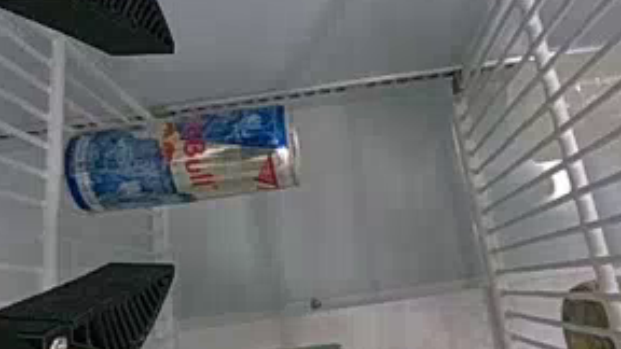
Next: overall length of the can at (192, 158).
13.3 centimeters end to end.
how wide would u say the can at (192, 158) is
It's about 5.2 centimeters across.
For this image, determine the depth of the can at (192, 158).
Around 26.6 centimeters.
